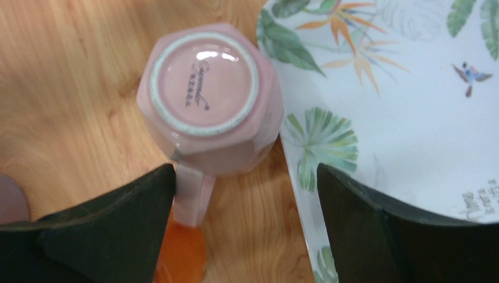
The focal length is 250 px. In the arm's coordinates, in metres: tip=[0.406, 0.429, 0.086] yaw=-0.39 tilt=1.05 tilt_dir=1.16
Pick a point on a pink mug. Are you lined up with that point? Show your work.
Pink mug: at (210, 94)
Where the gripper would land, going straight down: (236, 170)
Error right in the picture ≈ -0.012 m
Error up in the picture ≈ 0.031 m
Picture right, in the arm's axes = (cos(yaw), sin(yaw)) = (cos(-0.39), sin(-0.39)) = (0.925, -0.380)
Picture up, in the arm's axes = (-sin(yaw), cos(yaw)) = (0.380, 0.925)
Move = error right × picture right + error up × picture up = -0.012 × (0.925, -0.380) + 0.031 × (0.380, 0.925) = (0.001, 0.033) m
Target = tip + move = (0.406, 0.429) + (0.001, 0.033) = (0.407, 0.462) m
Length of the move = √(0.001² + 0.033²) = 0.033 m
Lined up (within 0.02 m)? 0.033 ≥ 0.02, so no
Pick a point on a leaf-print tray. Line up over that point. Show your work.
Leaf-print tray: at (385, 63)
Where the gripper would land, going straight down: (236, 170)
Error right in the picture ≈ 0.131 m
Error up in the picture ≈ 0.096 m
Picture right, in the arm's axes = (cos(yaw), sin(yaw)) = (cos(-0.39), sin(-0.39)) = (0.925, -0.380)
Picture up, in the arm's axes = (-sin(yaw), cos(yaw)) = (0.380, 0.925)
Move = error right × picture right + error up × picture up = 0.131 × (0.925, -0.380) + 0.096 × (0.380, 0.925) = (0.158, 0.039) m
Target = tip + move = (0.406, 0.429) + (0.158, 0.039) = (0.564, 0.468) m
Length of the move = √(0.158² + 0.039²) = 0.163 m
Lined up already (within 0.02 m)? 0.163 ≥ 0.02, so no
